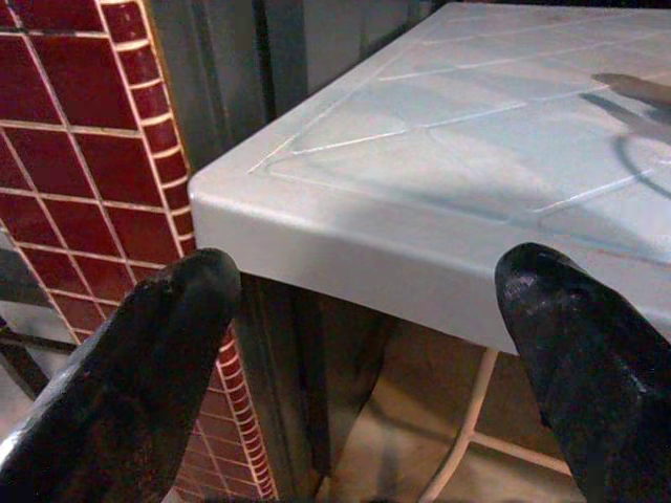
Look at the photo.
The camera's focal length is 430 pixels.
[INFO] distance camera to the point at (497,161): 0.250m
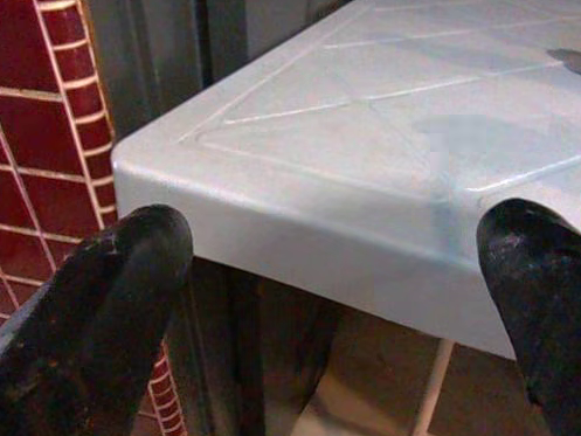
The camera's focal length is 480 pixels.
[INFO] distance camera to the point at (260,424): 0.687m
